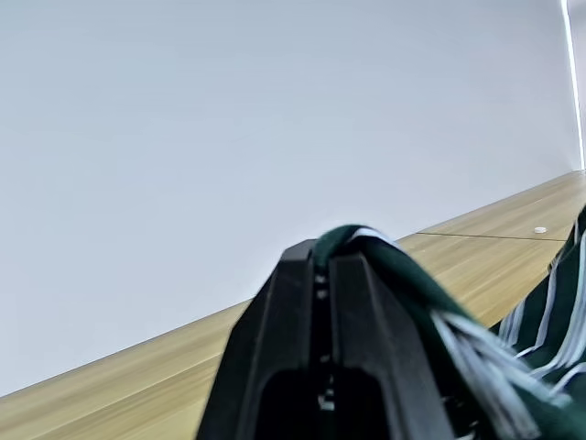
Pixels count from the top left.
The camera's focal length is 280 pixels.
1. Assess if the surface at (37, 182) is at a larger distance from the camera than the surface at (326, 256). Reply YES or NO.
YES
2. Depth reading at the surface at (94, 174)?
52.6 centimeters
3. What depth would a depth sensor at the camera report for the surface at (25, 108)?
46.4 centimeters
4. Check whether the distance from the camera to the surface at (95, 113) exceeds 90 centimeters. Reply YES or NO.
NO
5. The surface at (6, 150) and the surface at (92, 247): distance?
20.8 centimeters
